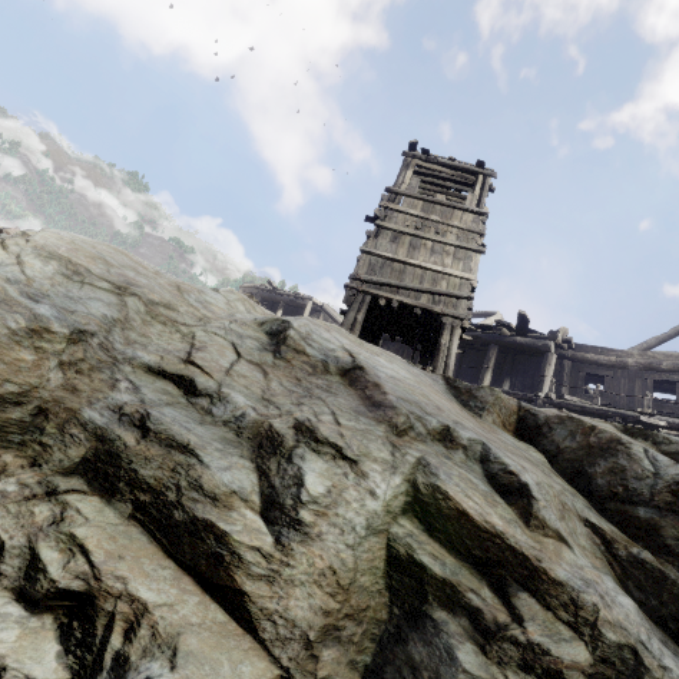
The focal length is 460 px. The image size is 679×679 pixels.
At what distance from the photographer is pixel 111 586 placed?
3.50 meters

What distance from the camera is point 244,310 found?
268 inches

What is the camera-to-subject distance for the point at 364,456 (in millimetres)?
4482

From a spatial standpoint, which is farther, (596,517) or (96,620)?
(596,517)

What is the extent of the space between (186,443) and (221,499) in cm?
55

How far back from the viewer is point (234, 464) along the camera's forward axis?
4.21 m

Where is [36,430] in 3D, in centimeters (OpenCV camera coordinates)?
(-254, 75, 405)

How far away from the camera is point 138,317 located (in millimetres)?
5209

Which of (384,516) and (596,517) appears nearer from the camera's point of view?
(384,516)

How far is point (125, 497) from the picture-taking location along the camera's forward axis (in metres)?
3.97

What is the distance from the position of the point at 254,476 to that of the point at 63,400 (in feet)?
5.86

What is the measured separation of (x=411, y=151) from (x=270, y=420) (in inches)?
532

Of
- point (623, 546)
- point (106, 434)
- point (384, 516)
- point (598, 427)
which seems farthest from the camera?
point (598, 427)

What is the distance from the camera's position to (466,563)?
14.6 ft

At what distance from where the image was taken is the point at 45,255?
488 centimetres

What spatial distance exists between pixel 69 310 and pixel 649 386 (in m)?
19.1

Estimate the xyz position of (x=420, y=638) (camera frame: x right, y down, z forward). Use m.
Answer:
(0.71, 2.55, 4.11)

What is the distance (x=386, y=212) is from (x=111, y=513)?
12736 mm

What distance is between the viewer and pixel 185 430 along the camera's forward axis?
13.7ft

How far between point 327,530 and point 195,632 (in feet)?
3.84

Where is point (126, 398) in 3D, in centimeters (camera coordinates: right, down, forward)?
(-193, 53, 433)

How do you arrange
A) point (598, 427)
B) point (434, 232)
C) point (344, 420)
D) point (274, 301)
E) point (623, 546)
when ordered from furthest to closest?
point (274, 301)
point (434, 232)
point (598, 427)
point (623, 546)
point (344, 420)

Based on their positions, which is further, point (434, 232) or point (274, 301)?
point (274, 301)
